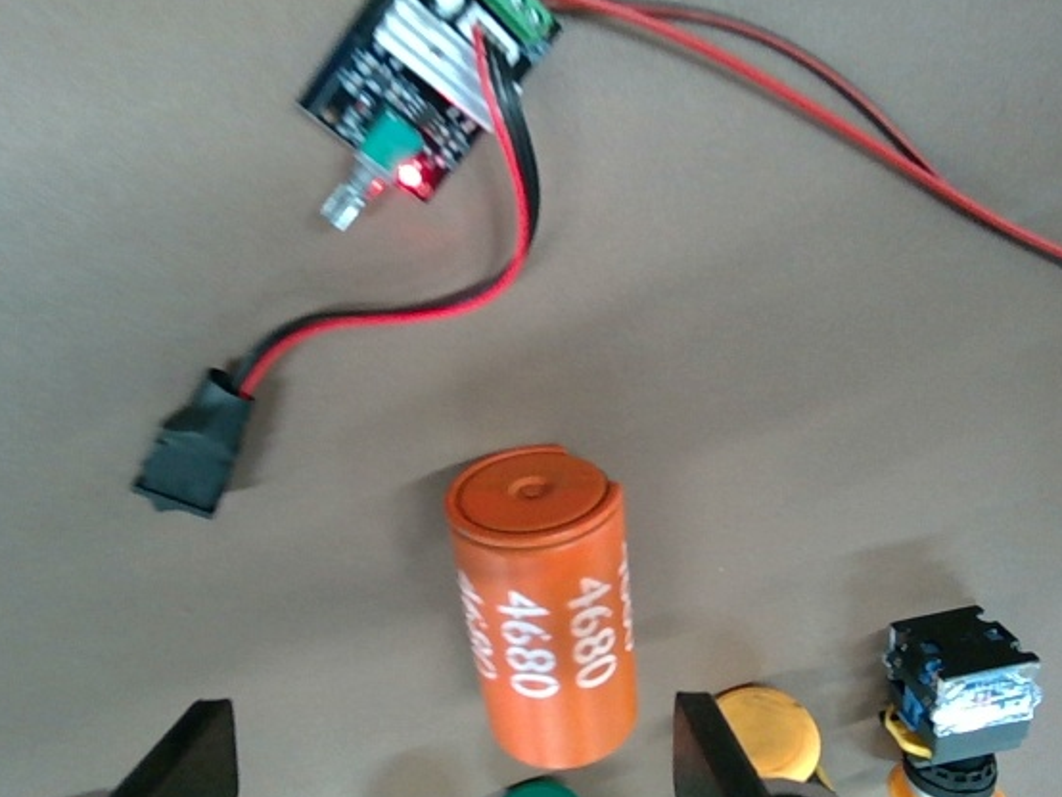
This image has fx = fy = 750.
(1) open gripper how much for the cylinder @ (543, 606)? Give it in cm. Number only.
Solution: 4.3
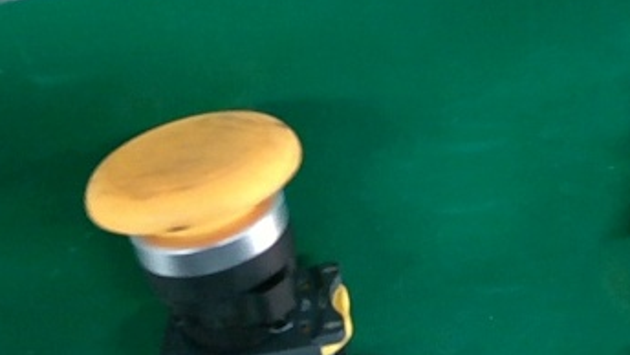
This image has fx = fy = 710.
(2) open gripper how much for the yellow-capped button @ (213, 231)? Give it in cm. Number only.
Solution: 3.9
